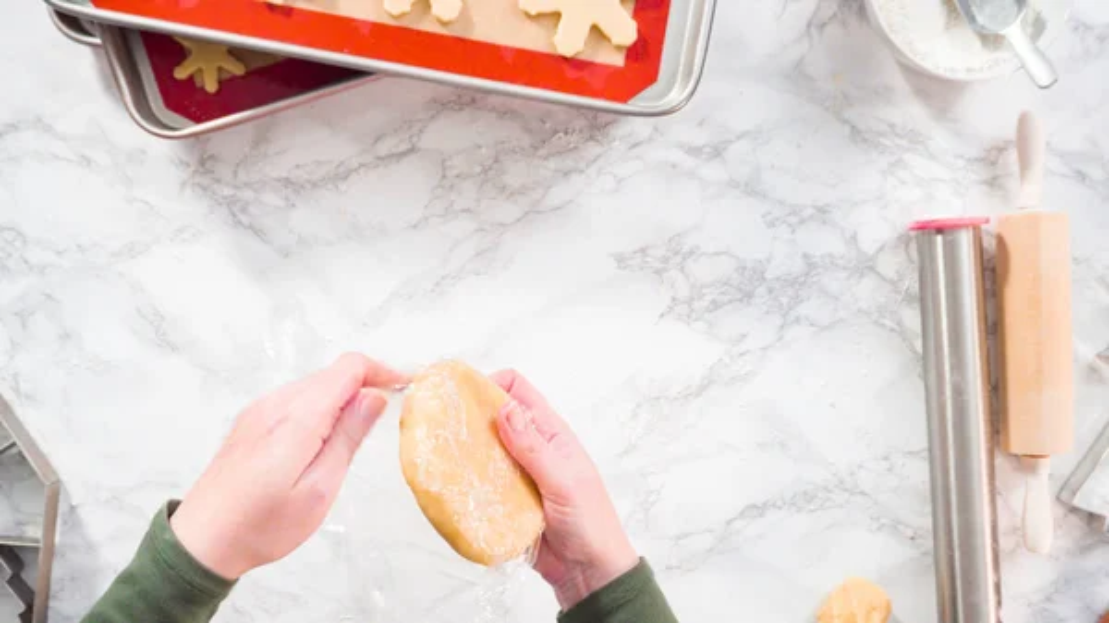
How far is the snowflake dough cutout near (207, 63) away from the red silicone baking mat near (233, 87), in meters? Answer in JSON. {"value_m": 0.028}
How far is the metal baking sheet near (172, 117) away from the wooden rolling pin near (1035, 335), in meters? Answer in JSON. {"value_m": 0.661}
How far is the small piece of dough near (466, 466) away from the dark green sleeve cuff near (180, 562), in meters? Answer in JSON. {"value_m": 0.202}
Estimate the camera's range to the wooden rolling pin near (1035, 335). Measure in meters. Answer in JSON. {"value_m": 1.102}
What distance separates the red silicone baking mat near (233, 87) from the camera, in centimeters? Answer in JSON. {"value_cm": 107.7}
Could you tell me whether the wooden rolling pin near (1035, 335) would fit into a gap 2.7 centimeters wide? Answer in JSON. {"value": false}
